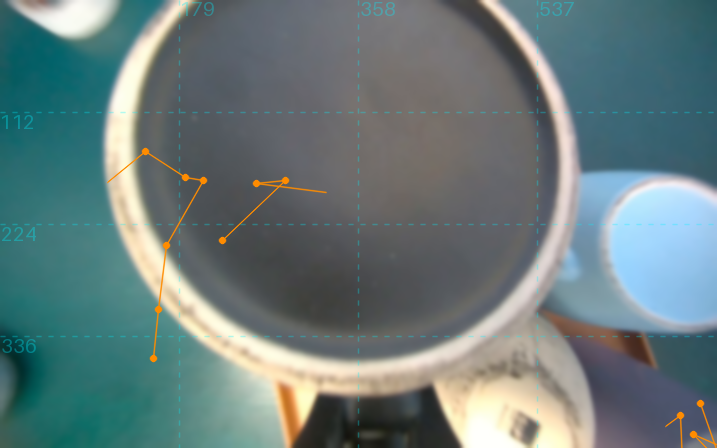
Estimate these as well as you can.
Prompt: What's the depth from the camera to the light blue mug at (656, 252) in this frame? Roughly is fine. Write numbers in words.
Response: ten centimetres

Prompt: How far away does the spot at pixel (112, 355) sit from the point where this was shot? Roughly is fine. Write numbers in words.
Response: twenty-two centimetres

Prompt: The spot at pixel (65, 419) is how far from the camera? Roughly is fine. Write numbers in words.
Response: twenty-one centimetres

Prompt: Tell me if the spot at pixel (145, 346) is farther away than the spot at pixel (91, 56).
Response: no

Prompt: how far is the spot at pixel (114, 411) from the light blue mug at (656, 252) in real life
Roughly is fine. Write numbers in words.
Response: thirty-seven centimetres

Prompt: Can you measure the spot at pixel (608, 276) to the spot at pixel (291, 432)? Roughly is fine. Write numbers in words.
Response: twenty-two centimetres

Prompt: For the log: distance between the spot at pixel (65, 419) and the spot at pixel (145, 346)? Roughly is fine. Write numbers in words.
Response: nine centimetres

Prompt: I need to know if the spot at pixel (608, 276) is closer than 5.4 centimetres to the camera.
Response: no

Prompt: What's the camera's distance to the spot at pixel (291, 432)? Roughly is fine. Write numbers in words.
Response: nineteen centimetres

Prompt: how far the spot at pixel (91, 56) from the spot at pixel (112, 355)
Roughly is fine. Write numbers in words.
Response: twenty-seven centimetres

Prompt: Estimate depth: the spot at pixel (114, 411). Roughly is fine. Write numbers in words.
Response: twenty-one centimetres

